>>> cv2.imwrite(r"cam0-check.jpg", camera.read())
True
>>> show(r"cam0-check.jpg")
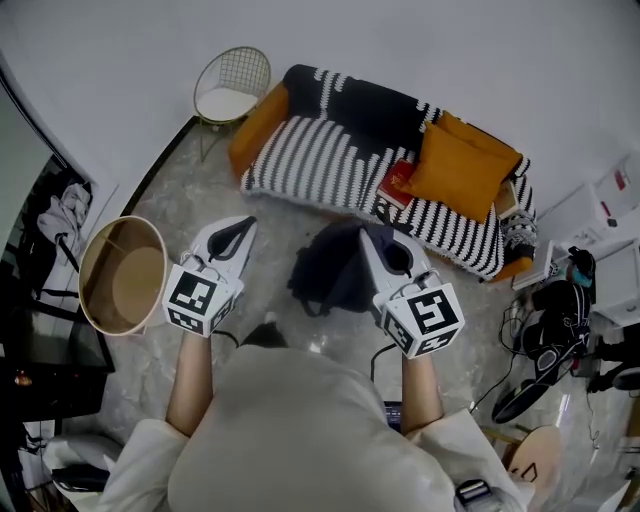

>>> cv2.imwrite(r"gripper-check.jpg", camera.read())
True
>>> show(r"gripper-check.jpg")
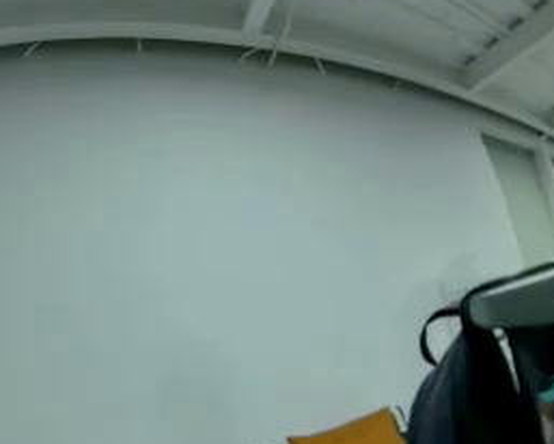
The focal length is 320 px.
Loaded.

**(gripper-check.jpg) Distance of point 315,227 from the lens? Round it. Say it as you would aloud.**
two hundred one centimetres

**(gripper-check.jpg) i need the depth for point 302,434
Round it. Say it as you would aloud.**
one hundred forty-six centimetres

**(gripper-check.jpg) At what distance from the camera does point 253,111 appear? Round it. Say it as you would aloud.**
two hundred nineteen centimetres

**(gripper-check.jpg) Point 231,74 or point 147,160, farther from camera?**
point 231,74

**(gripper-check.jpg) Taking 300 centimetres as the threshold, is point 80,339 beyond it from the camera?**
no

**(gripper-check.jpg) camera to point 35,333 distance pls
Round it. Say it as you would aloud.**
one hundred seventeen centimetres

